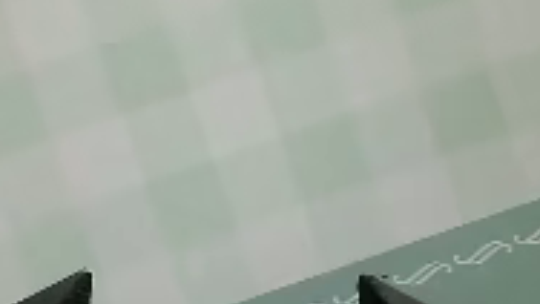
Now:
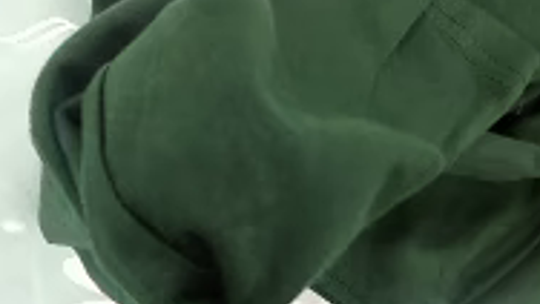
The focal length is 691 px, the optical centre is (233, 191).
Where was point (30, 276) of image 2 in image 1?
out of view
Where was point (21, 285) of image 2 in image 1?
out of view
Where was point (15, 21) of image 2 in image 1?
out of view
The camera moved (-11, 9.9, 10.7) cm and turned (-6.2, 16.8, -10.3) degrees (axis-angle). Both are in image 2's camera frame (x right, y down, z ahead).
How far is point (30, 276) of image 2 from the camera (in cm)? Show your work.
In image 1: out of view, so can't triangulate
Estimated depth ~ 25.8 cm
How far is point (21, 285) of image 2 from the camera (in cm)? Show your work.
In image 1: out of view, so can't triangulate
Estimated depth ~ 25.8 cm
